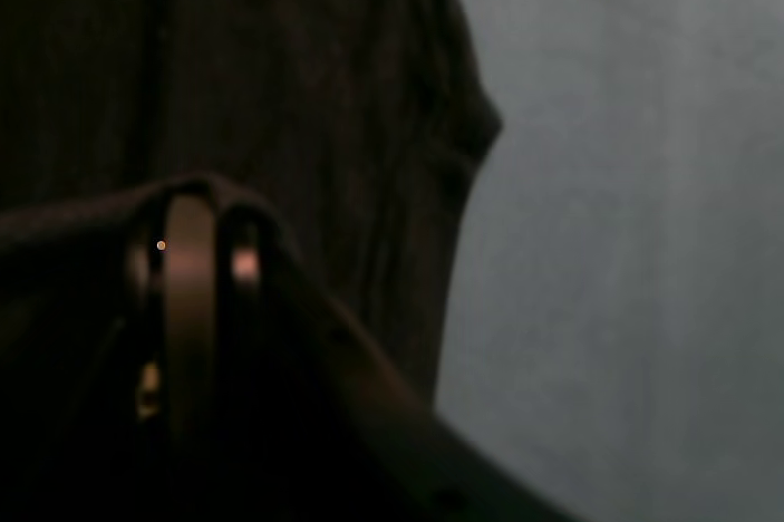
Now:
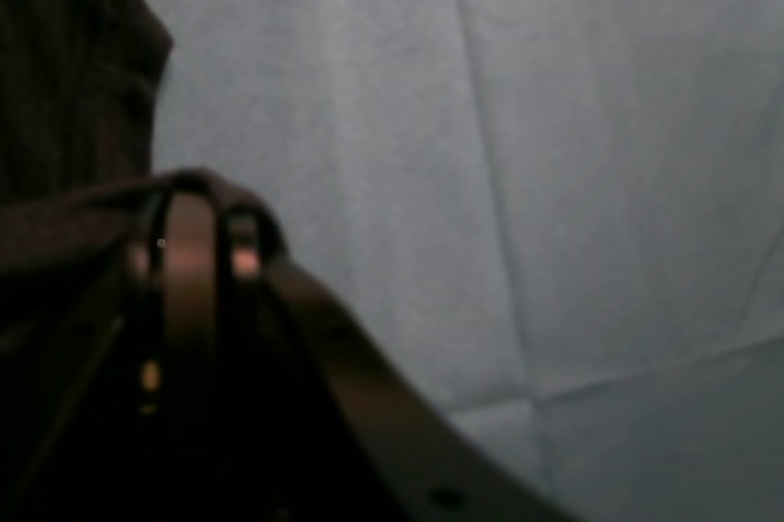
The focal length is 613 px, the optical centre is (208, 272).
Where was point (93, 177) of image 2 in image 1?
[401, 246]
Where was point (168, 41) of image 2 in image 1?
[498, 123]
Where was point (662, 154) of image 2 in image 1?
out of view
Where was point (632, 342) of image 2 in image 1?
out of view
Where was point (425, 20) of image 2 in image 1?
out of view
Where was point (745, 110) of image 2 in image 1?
out of view
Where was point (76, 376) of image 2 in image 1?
on the gripper
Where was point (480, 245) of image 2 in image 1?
out of view
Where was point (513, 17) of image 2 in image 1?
out of view
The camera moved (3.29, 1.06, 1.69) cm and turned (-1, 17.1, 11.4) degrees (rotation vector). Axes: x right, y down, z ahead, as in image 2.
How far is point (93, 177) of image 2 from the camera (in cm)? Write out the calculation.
In image 1: (401, 246)
Lens distortion: small
Corrected for the turn = (401, 246) rotated by (1, -17.1, -11.4) degrees = (204, 218)
Parallax in x = 204 - 93 = 111 px
Pixels from centre = 204 - 208 = -4 px
Depth = (focal length · move right - pixels from centre · move ahead) / parallax = (613 · 3.29 - (-4) · 1.69) / 111 = (2016.77 - (-6.76)) / 111 = 2023.53 / 111 = 18.2 cm
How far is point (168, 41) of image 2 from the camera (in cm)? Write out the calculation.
In image 1: (498, 123)
Lens distortion: small
Corrected for the turn = (498, 123) rotated by (1, -17.1, -11.4) degrees = (266, 91)
Parallax in x = 266 - 168 = 98 px
Pixels from centre = 266 - 208 = 58 px
Depth = (focal length · move right - pixels from centre · move ahead) / parallax = (613 · 3.29 - 58 · 1.69) / 98 = (2016.77 - 98.02) / 98 = 1918.75 / 98 = 19.6 cm
